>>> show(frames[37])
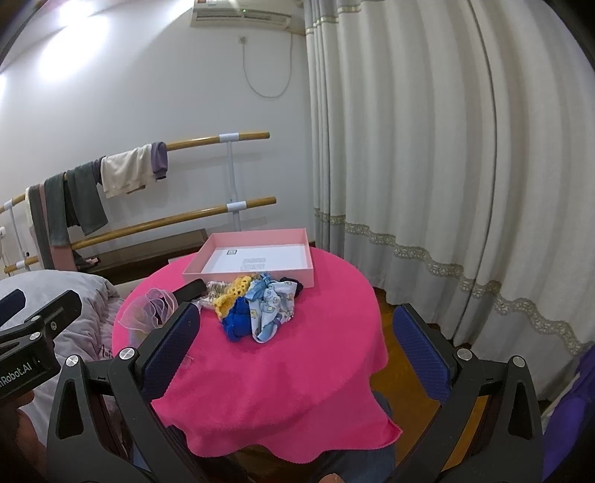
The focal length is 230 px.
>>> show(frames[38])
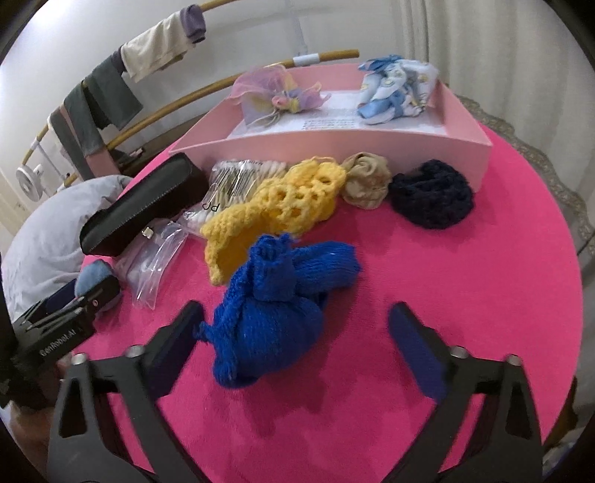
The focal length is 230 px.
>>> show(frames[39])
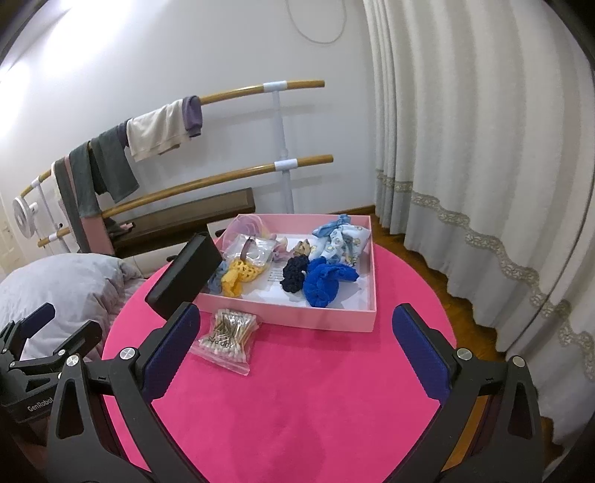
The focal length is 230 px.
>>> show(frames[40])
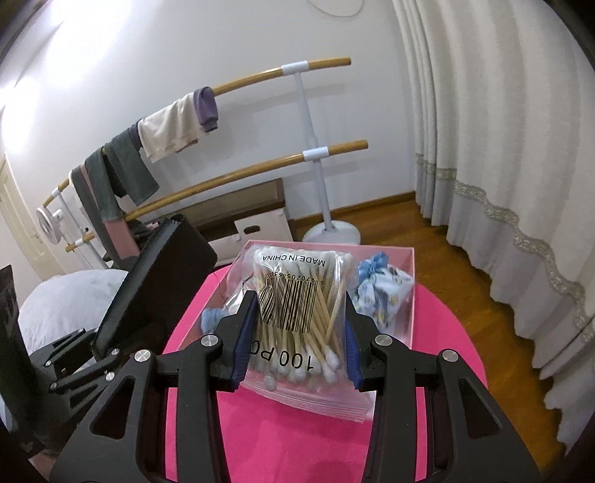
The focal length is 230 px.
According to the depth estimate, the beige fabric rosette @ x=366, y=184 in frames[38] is 5.0 inches from the camera.
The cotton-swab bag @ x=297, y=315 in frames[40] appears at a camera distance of 4.0 inches.
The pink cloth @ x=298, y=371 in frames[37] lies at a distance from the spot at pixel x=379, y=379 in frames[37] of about 34.1 inches.
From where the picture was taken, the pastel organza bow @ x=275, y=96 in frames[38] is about 9.8 inches away.
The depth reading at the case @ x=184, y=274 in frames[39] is 10.8 inches.
